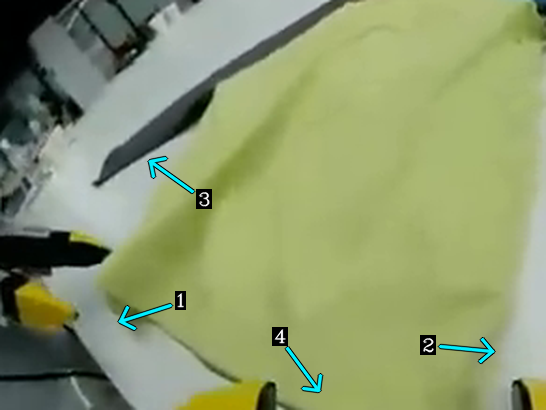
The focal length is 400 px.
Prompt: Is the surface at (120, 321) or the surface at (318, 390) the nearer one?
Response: I'd say the surface at (318, 390).

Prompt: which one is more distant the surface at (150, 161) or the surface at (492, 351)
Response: The surface at (150, 161) is the more distant one.

